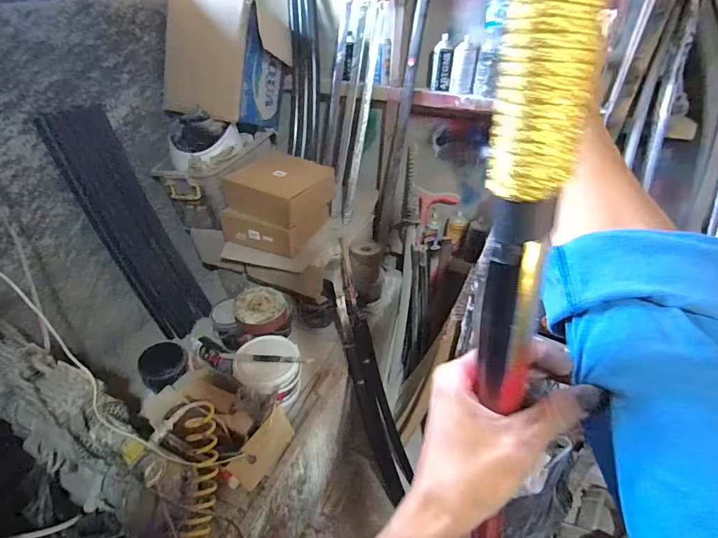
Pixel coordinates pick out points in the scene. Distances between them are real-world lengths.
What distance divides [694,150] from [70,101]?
5.582ft

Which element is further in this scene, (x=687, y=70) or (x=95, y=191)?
(x=95, y=191)

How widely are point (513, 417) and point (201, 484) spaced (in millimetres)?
913

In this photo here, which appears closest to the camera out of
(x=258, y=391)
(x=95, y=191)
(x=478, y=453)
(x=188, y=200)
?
(x=478, y=453)

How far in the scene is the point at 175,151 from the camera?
1315mm

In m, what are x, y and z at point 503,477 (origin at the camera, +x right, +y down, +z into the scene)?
(0.079, 0.115, 0.215)

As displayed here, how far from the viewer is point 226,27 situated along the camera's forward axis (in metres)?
1.217

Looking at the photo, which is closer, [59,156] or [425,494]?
[425,494]

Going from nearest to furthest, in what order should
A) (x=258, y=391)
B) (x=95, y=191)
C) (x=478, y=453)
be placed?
(x=478, y=453) → (x=258, y=391) → (x=95, y=191)

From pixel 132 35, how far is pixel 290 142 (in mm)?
613

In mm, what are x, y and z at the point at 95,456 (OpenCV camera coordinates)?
(-541, 384, 786)

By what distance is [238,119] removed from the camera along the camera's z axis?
1.354 m

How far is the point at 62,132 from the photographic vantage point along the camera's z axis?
1091mm

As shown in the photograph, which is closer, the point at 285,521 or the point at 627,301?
the point at 627,301

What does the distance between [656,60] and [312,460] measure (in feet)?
4.680

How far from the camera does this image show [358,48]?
135.9 cm

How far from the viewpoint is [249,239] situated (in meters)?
1.352

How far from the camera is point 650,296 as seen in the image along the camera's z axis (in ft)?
0.713

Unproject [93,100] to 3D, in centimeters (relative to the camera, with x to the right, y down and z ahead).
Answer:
(-78.5, -49.5, 118.7)

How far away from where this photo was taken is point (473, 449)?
22.1cm

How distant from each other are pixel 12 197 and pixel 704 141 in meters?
1.783

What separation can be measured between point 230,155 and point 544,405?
1.324m

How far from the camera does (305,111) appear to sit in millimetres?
1554
